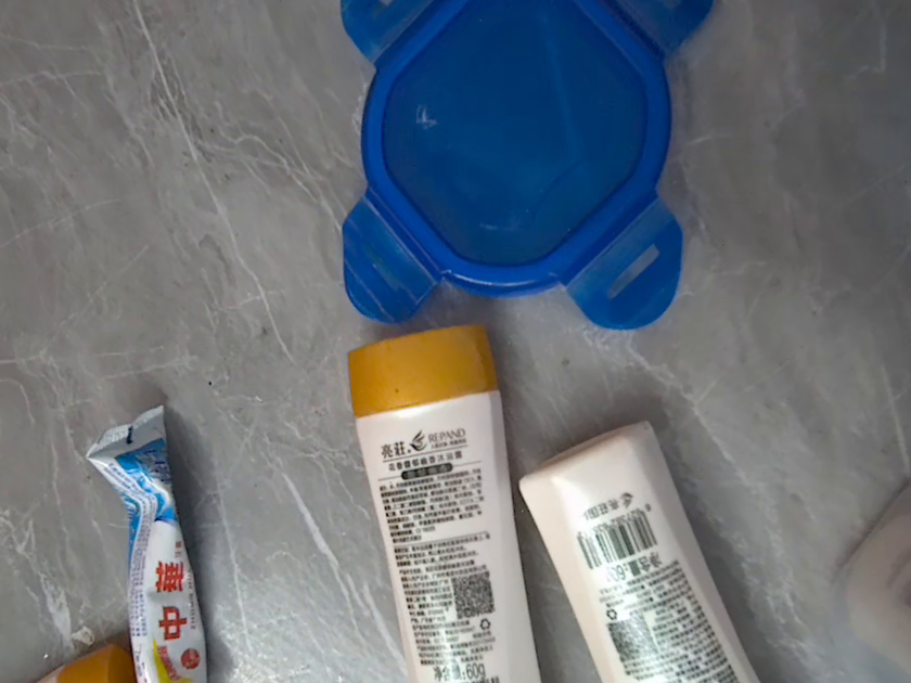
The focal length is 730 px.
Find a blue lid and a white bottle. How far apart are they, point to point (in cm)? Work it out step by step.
Blue lid: pixel (515, 127), depth ≈ 20.4 cm
White bottle: pixel (428, 416), depth ≈ 19.8 cm
Gap in the image plane ≈ 7.9 cm
Depth gap = 20.4 - 19.8 = 0.6 cm
Total distance = √(gap in the image plane² + depth gap²) = √(7.9² + 0.6²) = 7.9 cm
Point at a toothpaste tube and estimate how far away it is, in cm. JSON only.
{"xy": [168, 638], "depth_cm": 22.7}
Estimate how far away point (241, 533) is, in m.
0.24
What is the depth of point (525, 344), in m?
0.22
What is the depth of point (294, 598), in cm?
23.6
